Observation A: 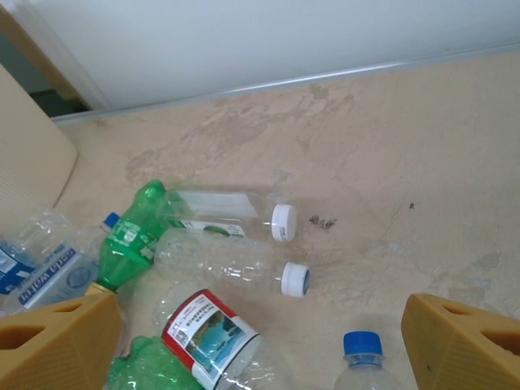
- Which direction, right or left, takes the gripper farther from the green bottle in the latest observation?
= right
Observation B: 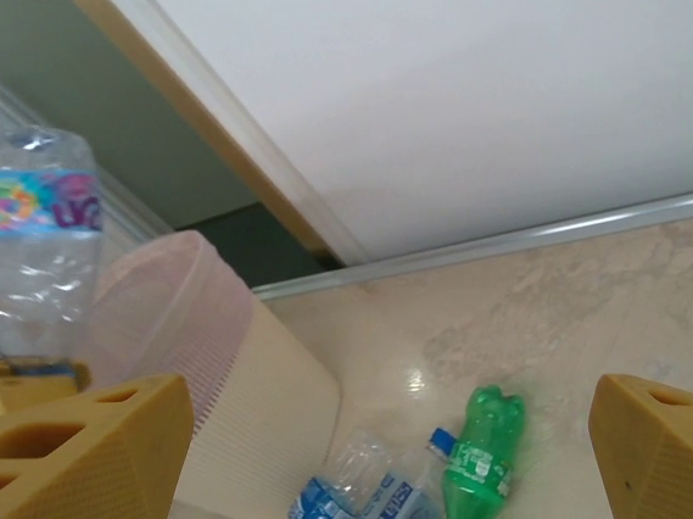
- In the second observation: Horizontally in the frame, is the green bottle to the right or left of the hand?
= right
